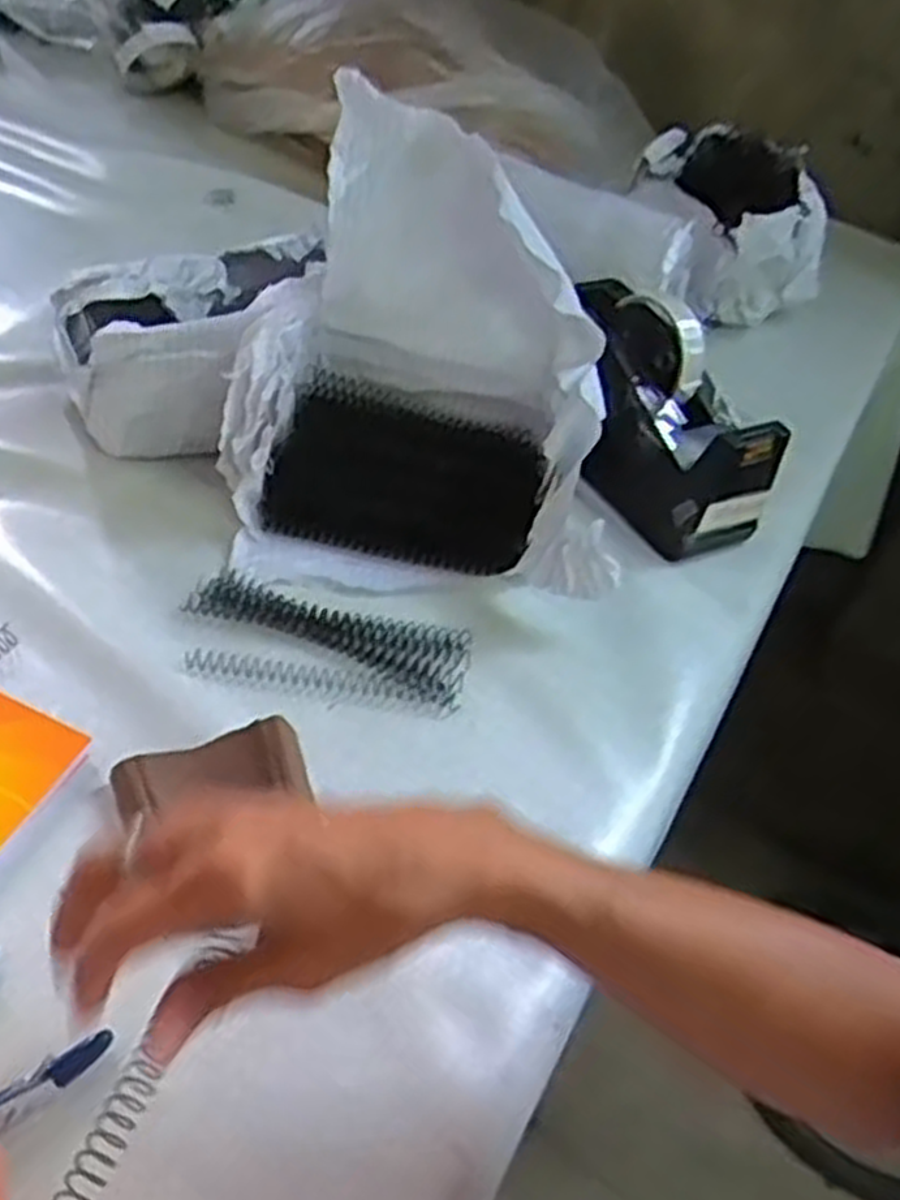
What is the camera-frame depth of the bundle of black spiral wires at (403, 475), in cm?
65.0
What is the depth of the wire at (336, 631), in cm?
57.8
